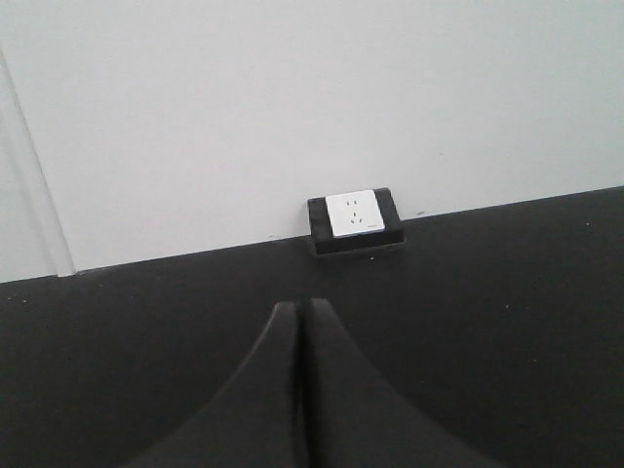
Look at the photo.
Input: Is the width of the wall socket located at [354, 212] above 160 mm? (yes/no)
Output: No.
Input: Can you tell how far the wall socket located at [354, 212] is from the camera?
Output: About 0.797 m.
